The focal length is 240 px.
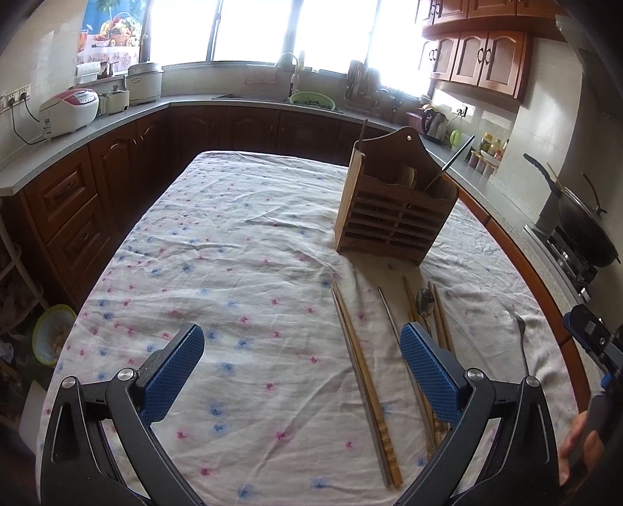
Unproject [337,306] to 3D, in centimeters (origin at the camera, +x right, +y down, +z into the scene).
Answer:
(4.2, 5.7, 26.2)

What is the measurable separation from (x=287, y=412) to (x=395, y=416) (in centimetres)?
10.0

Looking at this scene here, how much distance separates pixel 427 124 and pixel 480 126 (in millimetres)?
396

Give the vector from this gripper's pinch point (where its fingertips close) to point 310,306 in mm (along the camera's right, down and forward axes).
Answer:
(12, 21, 128)

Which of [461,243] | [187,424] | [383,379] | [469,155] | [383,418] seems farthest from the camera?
[469,155]

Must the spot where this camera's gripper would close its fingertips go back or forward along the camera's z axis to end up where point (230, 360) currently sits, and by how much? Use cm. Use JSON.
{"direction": "forward", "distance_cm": 6.6}

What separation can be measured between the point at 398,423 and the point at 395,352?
80 millimetres

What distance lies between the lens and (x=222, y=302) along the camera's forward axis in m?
0.24

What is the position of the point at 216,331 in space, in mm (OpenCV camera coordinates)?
(-80, 74, 215)

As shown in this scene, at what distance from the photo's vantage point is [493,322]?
275 millimetres

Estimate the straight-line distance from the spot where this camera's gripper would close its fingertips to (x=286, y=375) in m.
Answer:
0.10

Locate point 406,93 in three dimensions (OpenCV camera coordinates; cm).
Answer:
(94.2, -143.6, 161.7)

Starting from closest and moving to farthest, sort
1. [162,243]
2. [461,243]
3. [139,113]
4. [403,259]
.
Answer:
[162,243], [403,259], [461,243], [139,113]

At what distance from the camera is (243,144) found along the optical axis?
52.40 inches

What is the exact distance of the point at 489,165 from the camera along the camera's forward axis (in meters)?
0.88

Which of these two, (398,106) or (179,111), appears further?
(398,106)

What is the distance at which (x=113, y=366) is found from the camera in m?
0.16

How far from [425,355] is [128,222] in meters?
1.37

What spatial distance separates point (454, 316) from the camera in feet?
0.91

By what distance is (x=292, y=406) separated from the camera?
0.17 metres

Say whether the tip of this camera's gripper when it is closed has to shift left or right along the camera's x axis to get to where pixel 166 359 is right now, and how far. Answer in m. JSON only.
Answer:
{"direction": "left", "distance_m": 0.050}

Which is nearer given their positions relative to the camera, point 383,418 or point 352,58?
point 383,418

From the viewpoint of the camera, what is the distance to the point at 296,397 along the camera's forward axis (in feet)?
0.59

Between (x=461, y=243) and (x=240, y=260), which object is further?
(x=461, y=243)

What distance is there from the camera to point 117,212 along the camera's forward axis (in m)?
0.92

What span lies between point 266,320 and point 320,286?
8.1 centimetres

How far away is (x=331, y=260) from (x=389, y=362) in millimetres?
153
